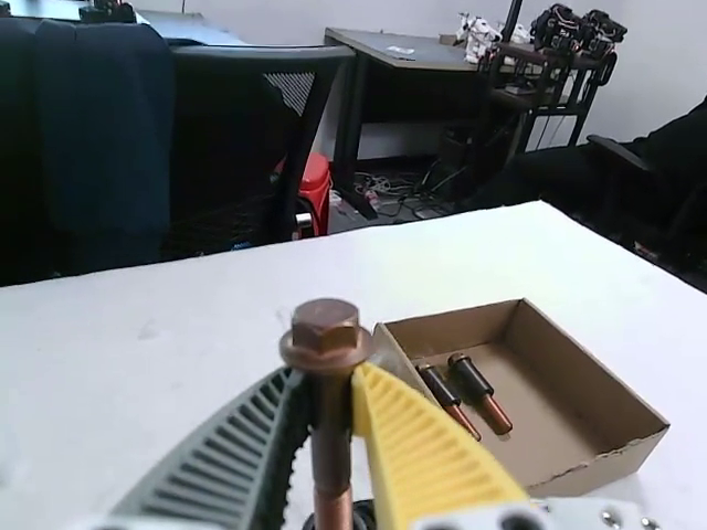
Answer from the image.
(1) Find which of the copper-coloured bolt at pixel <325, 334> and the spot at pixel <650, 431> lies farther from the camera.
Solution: the spot at pixel <650, 431>
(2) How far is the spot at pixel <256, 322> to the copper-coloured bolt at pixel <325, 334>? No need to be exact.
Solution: 34 cm
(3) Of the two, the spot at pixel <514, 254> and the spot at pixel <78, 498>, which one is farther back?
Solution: the spot at pixel <514, 254>
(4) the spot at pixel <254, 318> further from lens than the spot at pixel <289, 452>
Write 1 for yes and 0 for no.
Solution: 1
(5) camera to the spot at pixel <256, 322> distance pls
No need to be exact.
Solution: 44 cm
